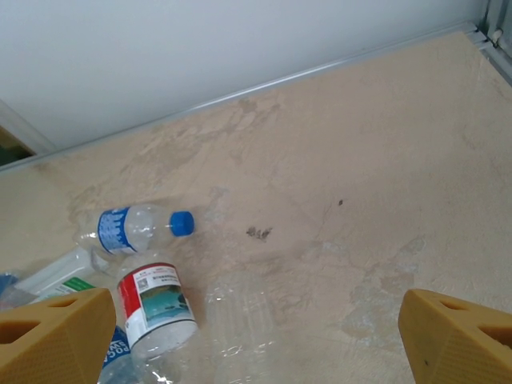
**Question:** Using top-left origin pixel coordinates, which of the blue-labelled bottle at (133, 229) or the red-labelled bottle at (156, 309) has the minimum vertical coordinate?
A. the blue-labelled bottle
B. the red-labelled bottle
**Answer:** A. the blue-labelled bottle

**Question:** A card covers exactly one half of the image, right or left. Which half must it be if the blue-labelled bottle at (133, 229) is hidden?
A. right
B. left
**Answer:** B. left

